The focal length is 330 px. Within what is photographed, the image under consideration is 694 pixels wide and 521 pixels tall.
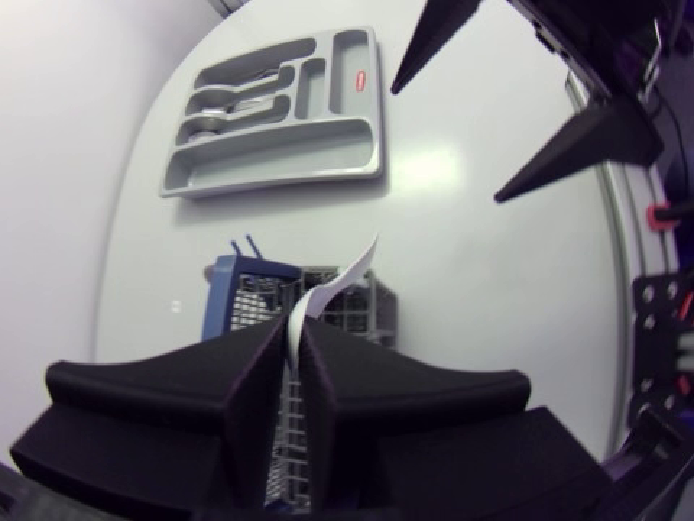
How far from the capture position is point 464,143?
377 mm

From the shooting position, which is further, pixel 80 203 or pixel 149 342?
pixel 80 203

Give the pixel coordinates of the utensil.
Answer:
[333,282]

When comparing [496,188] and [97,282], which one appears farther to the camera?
[97,282]

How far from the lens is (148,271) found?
0.51m

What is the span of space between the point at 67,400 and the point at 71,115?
30.55 inches

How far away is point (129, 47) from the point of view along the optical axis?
1.923 feet

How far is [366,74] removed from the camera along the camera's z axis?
1.468ft

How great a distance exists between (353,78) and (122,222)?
54.9 centimetres

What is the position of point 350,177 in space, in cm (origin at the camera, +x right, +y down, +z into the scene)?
(0.6, -9.9, 38.5)

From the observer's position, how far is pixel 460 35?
41.2cm

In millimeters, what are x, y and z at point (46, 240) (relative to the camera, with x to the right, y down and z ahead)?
(-584, -26, 444)

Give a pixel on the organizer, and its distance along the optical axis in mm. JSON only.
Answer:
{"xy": [285, 152], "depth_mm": 460}

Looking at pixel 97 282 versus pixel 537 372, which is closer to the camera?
pixel 537 372

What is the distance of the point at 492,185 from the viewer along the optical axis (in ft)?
1.17

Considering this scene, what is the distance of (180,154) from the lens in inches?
18.84

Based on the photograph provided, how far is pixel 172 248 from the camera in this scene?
500 millimetres

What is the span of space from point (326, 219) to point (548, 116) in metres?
0.34

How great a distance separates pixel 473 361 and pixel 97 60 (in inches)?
37.39
